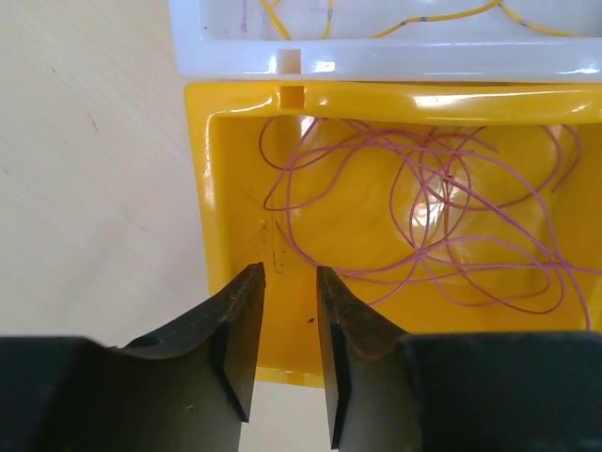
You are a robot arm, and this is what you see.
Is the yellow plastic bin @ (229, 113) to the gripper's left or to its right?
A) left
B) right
A
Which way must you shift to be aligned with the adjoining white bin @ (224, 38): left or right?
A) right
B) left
B
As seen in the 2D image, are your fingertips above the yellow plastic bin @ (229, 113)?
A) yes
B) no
B
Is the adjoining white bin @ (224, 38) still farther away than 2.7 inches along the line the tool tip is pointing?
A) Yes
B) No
B
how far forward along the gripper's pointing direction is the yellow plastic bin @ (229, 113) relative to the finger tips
0.7 inches.
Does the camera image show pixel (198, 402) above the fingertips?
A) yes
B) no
B
